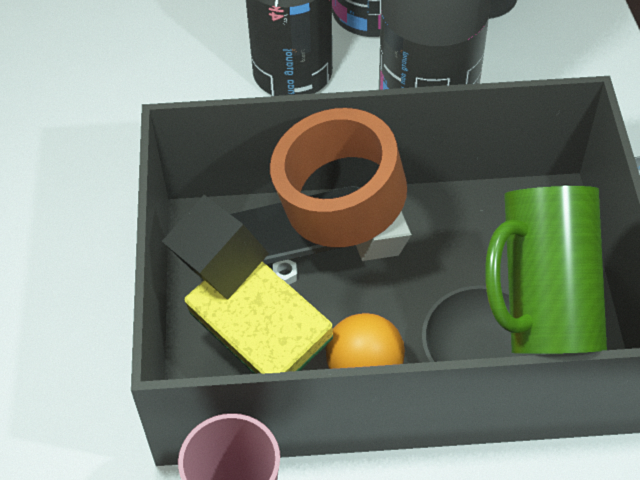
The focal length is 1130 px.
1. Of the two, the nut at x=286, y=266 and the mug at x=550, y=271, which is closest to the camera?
the mug
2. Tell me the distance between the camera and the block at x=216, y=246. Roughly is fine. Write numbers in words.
eight hundred twelve millimetres
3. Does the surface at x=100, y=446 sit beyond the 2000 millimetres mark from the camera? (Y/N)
N
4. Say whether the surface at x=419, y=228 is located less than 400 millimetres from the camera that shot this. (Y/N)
N
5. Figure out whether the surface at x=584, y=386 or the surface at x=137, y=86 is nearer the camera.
the surface at x=584, y=386
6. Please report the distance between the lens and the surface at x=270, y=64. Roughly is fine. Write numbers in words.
one thousand thirty millimetres
